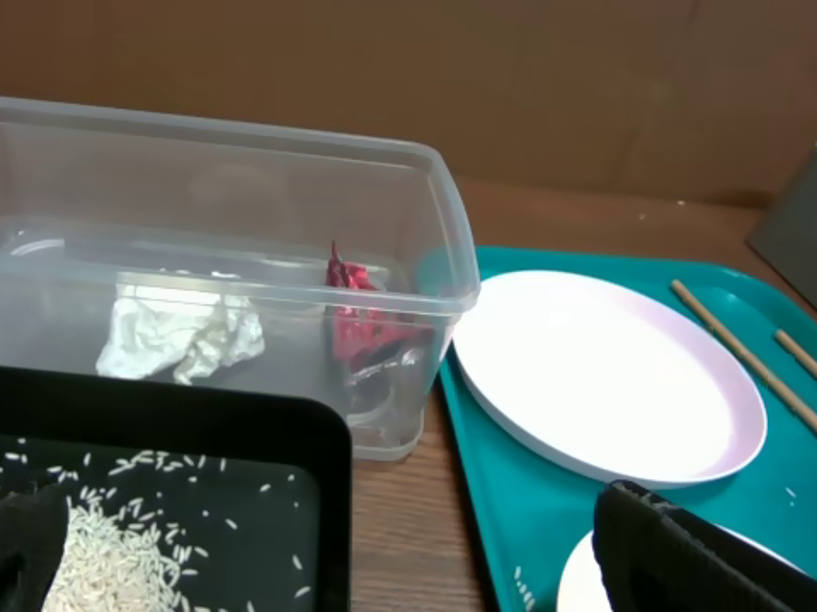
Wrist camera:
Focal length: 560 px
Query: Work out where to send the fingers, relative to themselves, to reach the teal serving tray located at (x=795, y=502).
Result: right: 251 mm, down: 153 mm, forward: 150 mm
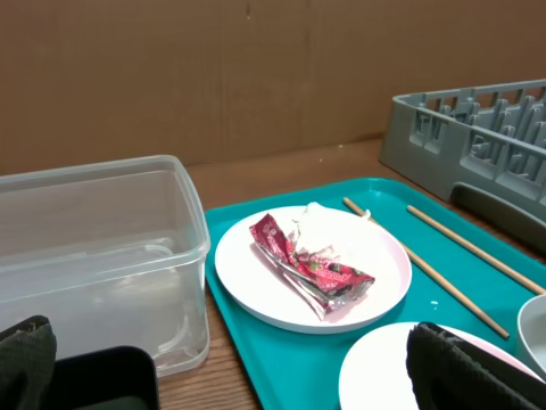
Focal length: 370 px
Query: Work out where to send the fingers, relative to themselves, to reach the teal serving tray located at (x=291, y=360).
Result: right: 46 mm, down: 161 mm, forward: 133 mm
